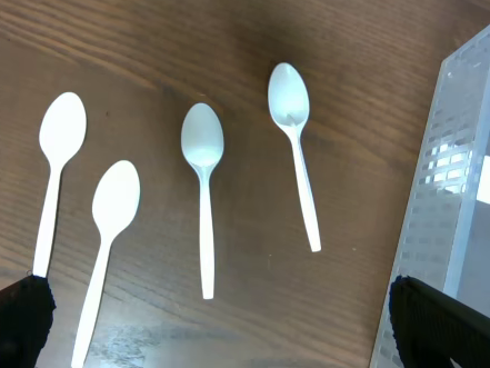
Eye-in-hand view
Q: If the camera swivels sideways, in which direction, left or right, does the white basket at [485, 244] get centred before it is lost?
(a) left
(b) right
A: b
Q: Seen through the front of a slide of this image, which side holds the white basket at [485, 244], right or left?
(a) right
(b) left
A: a
